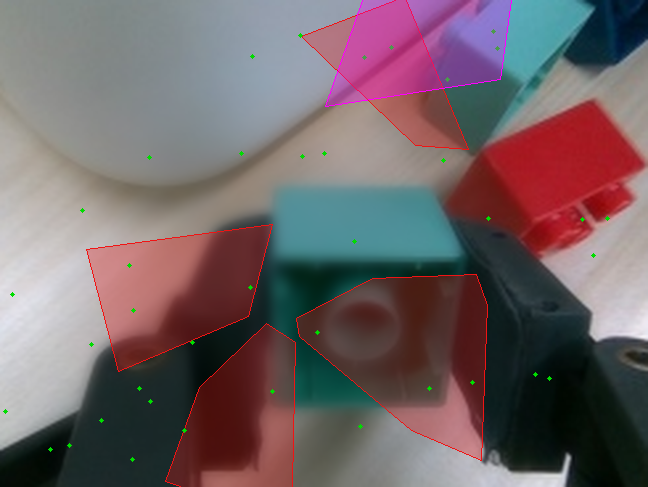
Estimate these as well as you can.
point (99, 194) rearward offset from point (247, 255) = 5.1 cm
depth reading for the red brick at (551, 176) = 11.7 cm
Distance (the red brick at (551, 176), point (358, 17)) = 5.2 cm
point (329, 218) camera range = 8.9 cm
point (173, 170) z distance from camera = 12.2 cm
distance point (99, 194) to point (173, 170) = 2.9 cm
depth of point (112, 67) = 9.0 cm
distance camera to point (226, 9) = 8.6 cm
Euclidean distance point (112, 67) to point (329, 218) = 4.2 cm
